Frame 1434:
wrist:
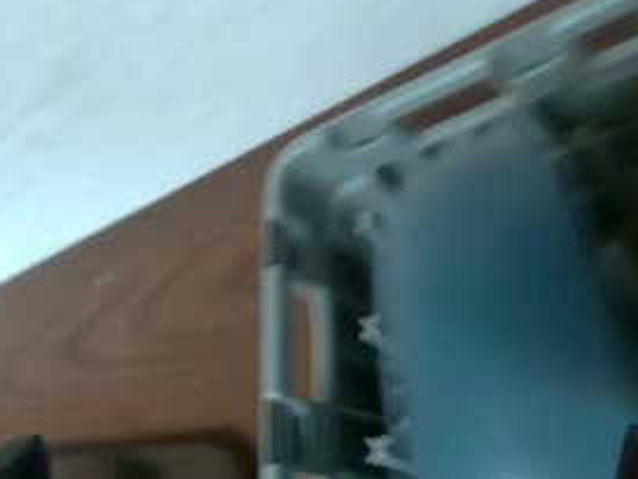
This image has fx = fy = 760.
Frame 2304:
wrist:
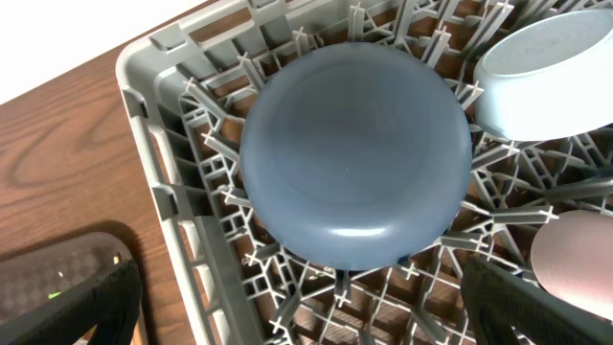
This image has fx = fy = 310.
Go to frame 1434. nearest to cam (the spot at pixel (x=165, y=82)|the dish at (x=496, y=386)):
dish at (x=496, y=386)
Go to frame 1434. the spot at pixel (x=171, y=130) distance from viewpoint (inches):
22
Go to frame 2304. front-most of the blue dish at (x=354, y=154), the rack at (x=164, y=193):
blue dish
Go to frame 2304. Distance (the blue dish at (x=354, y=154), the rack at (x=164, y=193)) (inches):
6
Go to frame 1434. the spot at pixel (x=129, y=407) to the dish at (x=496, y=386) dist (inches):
14
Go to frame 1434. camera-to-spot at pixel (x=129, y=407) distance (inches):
23
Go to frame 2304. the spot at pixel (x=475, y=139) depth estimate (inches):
12
